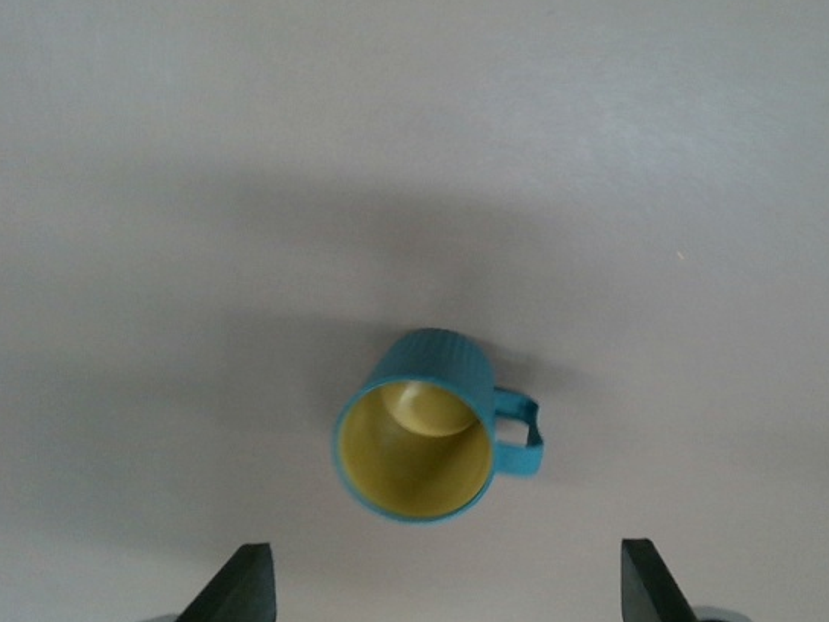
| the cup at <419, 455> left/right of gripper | left |
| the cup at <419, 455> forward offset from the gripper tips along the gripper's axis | 0.200 metres |
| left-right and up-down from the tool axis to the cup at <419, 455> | 0.029 metres left and 0.037 metres down |
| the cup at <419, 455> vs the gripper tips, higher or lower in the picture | higher |
